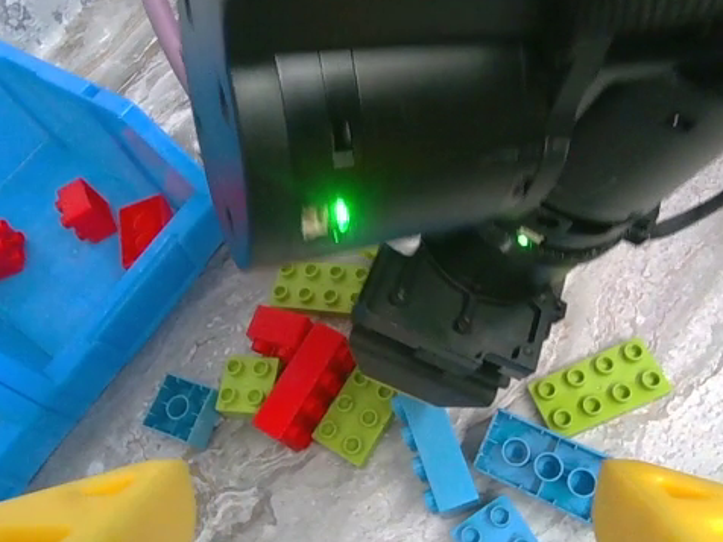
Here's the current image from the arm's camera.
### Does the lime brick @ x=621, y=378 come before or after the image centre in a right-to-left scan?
before

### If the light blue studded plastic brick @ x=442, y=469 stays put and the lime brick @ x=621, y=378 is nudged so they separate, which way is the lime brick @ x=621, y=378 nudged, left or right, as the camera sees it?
right

